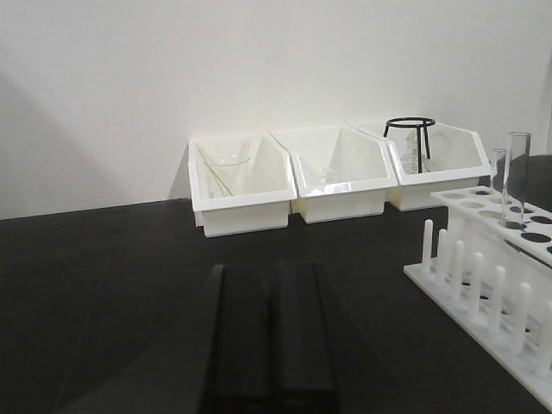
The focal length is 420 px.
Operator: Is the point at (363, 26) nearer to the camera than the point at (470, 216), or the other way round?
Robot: Looks like the point at (470, 216).
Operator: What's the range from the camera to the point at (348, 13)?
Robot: The depth is 0.792 metres.
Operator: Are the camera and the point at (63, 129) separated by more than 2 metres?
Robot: no
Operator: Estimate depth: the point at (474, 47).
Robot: 0.856 metres from the camera.
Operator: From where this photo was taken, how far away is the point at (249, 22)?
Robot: Looks like 0.766 metres.
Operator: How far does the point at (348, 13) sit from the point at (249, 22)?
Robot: They're about 0.186 metres apart.
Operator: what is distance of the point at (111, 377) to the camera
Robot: I'd estimate 0.380 metres.
